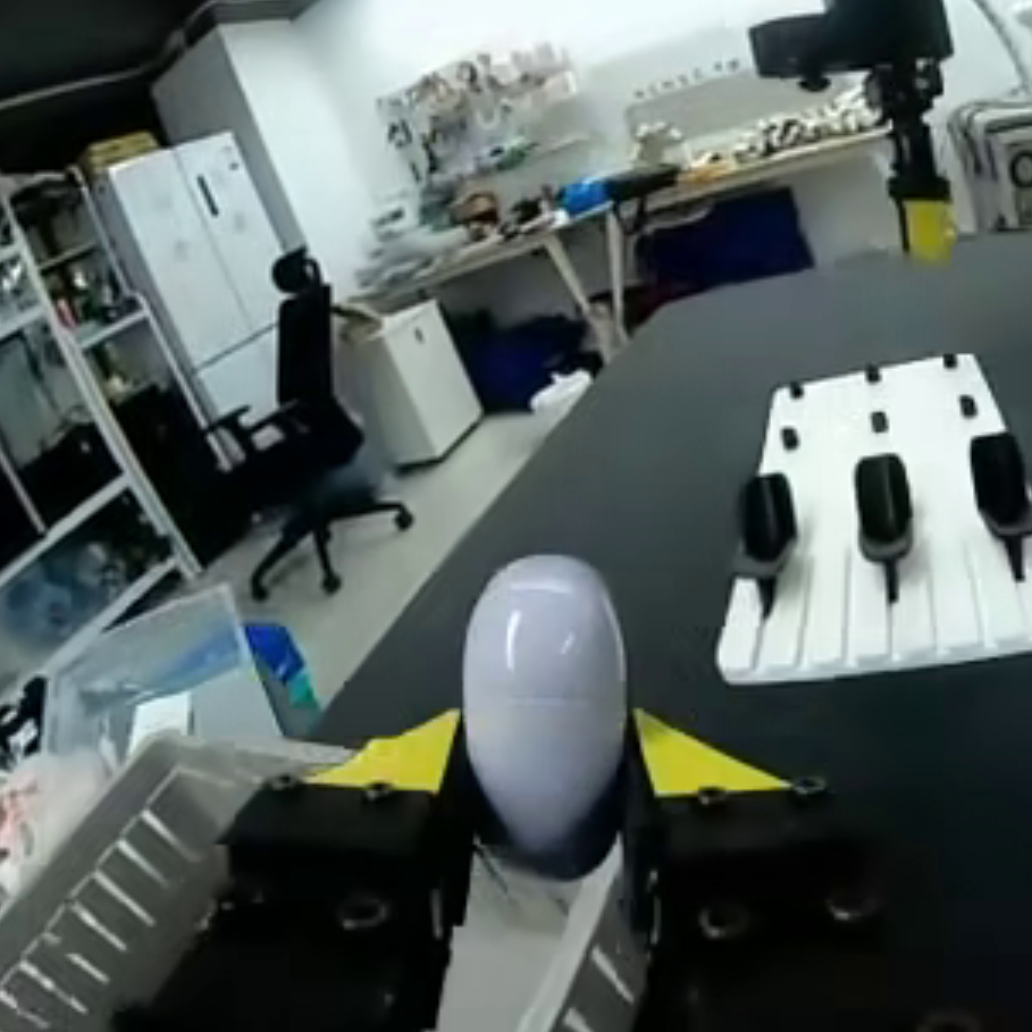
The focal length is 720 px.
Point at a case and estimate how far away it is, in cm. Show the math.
Location: (543, 686)
Endpoints: (461, 718), (628, 718)
Span in the image = 628 - 461 = 167 px
True span ≈ 2.3 cm
Distance from the camera = focal length · true span / span in the image = 720 · 2.3 / 167 = 9.9 cm
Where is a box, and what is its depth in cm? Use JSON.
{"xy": [100, 917], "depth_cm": 21.6}
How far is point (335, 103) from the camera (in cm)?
374.3
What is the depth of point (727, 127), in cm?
294.2
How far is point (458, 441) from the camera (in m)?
3.233
